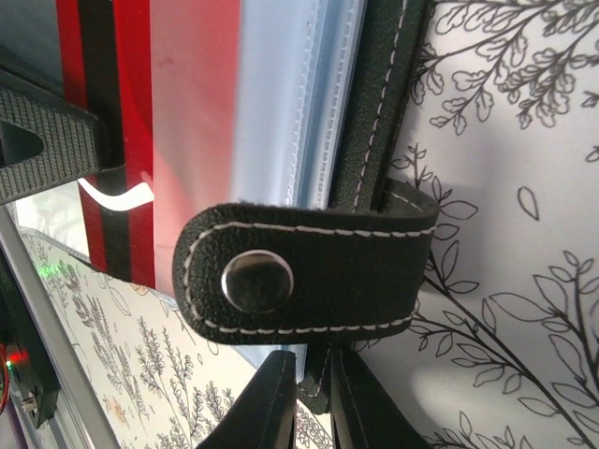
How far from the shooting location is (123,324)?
7.35 inches

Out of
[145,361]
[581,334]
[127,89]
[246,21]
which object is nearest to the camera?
[581,334]

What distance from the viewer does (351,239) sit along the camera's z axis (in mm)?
62

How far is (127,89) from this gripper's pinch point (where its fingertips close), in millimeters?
90

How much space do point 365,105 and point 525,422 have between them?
6.4 centimetres

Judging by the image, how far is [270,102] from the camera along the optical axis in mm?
87

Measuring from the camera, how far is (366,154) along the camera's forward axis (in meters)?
0.078

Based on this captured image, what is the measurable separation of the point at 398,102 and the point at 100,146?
0.083m

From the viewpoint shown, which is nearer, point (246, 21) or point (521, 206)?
point (521, 206)

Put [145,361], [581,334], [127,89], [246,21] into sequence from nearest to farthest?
[581,334]
[246,21]
[127,89]
[145,361]

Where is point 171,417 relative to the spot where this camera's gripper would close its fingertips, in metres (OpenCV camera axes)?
(-0.058, 0.046, 0.074)

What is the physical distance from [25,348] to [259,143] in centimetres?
27.7

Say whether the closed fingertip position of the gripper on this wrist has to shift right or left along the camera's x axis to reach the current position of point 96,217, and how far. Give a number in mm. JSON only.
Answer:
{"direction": "left", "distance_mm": 70}

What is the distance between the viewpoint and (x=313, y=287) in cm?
6.3

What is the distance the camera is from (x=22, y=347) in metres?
0.280

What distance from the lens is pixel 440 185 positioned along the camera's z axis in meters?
0.073

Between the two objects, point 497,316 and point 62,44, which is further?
point 62,44

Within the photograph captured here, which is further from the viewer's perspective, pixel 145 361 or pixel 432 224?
pixel 145 361

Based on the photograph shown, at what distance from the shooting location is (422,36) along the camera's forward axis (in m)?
0.070

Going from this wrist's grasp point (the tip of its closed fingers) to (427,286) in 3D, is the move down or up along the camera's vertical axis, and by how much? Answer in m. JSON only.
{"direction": "up", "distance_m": 0.023}

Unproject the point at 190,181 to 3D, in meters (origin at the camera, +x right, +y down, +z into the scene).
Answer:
(-0.029, -0.012, 0.108)

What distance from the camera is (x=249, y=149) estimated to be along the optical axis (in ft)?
0.306

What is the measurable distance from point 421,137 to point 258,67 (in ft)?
0.126

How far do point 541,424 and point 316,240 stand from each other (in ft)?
0.168

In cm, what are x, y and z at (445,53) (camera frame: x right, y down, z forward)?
(2.5, -2.9, 6.8)

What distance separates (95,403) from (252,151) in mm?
229

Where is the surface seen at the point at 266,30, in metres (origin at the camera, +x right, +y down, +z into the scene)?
(-0.007, -0.040, 0.083)
